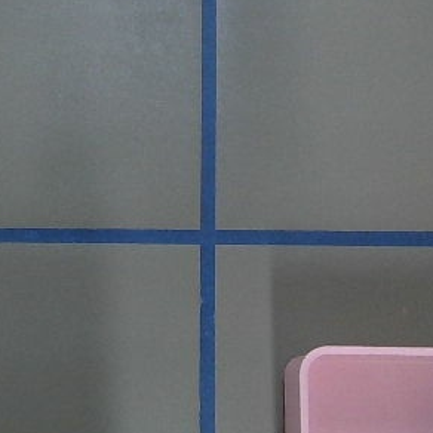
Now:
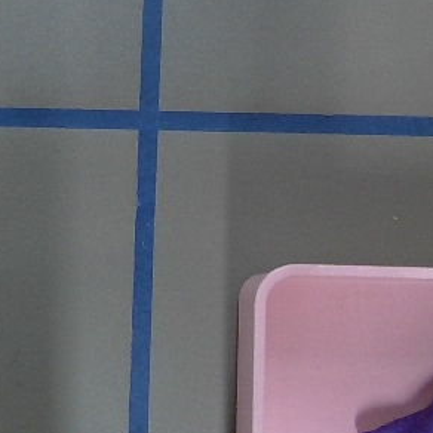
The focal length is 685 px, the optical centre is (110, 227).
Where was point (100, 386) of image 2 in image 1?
out of view
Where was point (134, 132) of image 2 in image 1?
[196, 247]
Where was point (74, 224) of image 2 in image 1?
[152, 318]
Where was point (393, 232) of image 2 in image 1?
[404, 321]
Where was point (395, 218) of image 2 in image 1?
[405, 311]
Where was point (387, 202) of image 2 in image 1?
[398, 298]
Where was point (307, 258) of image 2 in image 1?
[337, 343]
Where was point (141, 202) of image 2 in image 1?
[204, 300]
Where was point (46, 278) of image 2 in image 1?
[130, 361]
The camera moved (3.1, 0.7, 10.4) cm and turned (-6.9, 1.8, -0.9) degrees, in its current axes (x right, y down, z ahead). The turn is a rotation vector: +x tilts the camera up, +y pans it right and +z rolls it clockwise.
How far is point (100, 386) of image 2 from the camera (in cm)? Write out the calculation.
Match in image 1: out of view, so can't triangulate
Depth by eye ≈ 35.5 cm
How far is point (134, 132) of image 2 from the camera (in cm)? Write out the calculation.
Match in image 1: (196, 247)
Lens distortion: small
Corrected for the turn = (196, 247) rotated by (6.9, -1.8, 0.9) degrees = (175, 166)
Parallax in x = 175 - 134 = 41 px
Pixels from centre = 175 - 110 = 65 px
Depth = (focal length · move right - pixels from centre · move ahead) / parallax = (685 · 3.1 - 65 · 10.4) / 41 = (2123.5 - 676) / 41 = 1447.5 / 41 = 35.3 cm
